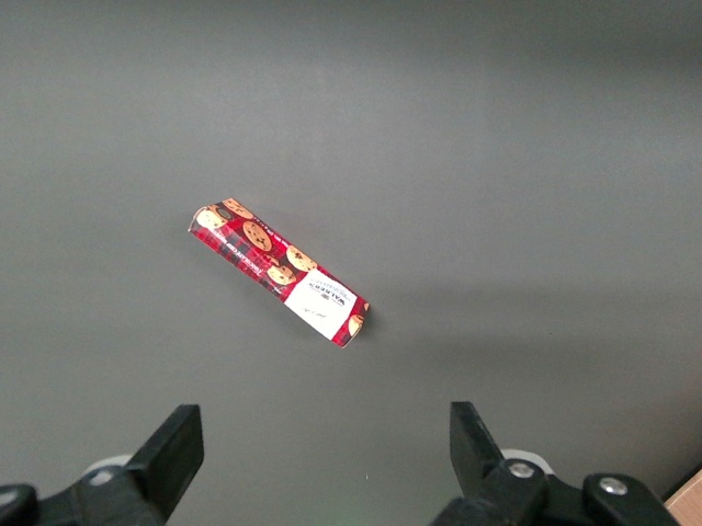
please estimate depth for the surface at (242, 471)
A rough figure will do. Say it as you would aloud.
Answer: Six hundred forty-four millimetres
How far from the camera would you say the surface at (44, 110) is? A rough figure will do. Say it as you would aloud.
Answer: Five hundred thirty millimetres
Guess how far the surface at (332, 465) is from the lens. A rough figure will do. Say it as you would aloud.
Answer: Six hundred forty-one millimetres
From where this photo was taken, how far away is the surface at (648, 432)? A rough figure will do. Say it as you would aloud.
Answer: Six hundred twenty-nine millimetres
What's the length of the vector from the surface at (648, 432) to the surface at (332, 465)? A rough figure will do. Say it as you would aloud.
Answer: Four hundred seventy-four millimetres
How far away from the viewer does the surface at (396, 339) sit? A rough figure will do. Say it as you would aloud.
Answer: Five hundred ninety-five millimetres
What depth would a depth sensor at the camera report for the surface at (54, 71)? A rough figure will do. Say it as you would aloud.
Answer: Five hundred nineteen millimetres
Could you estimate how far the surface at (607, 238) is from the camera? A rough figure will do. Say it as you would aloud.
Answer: Five hundred sixty-four millimetres
